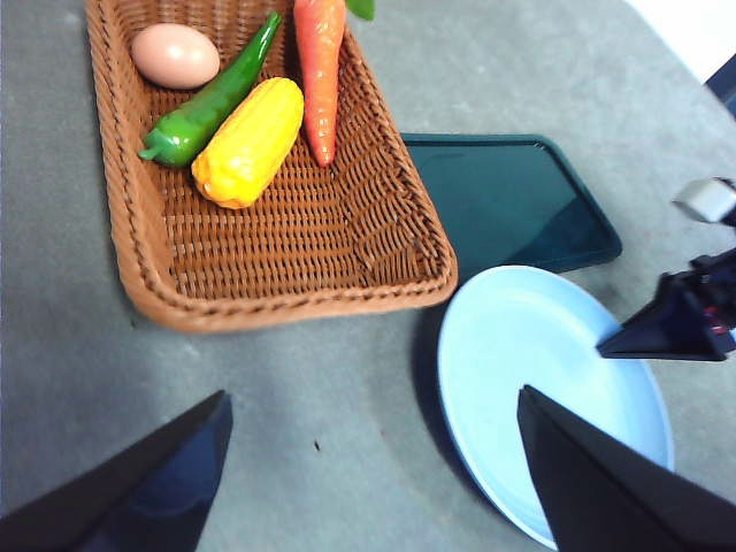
**Question:** Which is nearer to the fingers' tips: the peach-coloured egg or the brown wicker basket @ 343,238?
**Answer:** the brown wicker basket

**Question:** Which is nearer to the fingers' tips: the plate @ 520,324 or the green pepper @ 179,135?
**Answer:** the green pepper

**Question:** Advance the TCP 35 cm along its approach direction: would it remain short of the corn?
**Answer:** no

**Question:** Gripper-to-corn alignment offset, please.
**Answer:** 8 cm to the left, 2 cm up

